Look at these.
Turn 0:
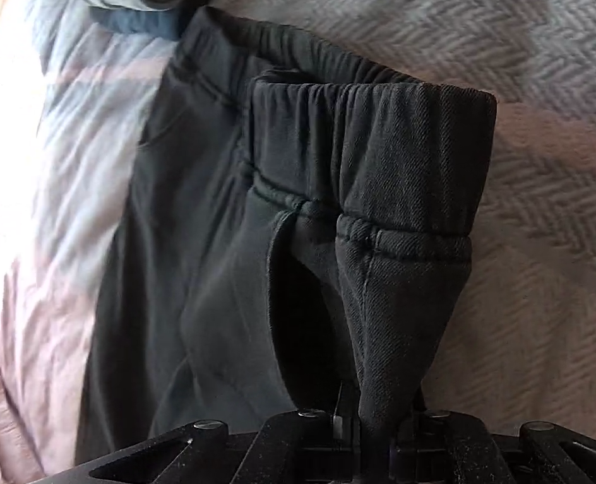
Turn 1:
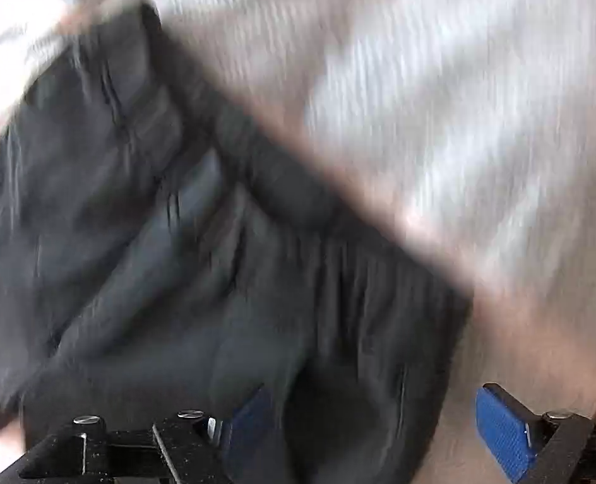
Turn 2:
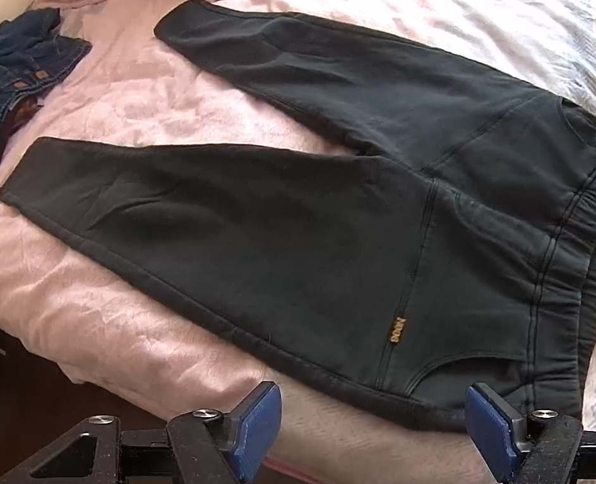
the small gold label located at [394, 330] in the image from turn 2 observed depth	39 centimetres
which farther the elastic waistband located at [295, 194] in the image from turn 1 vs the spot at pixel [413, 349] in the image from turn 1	the elastic waistband located at [295, 194] in the image from turn 1
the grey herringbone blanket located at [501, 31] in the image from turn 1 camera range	22 centimetres
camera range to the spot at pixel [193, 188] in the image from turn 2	55 centimetres
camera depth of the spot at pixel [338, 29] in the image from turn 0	29 centimetres
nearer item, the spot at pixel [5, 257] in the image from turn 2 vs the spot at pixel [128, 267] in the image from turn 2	the spot at pixel [128, 267] in the image from turn 2
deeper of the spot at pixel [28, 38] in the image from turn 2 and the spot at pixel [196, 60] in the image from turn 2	the spot at pixel [28, 38] in the image from turn 2
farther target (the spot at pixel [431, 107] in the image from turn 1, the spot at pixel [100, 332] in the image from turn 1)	the spot at pixel [100, 332] in the image from turn 1
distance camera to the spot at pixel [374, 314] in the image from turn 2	41 centimetres
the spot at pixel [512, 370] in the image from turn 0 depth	20 centimetres
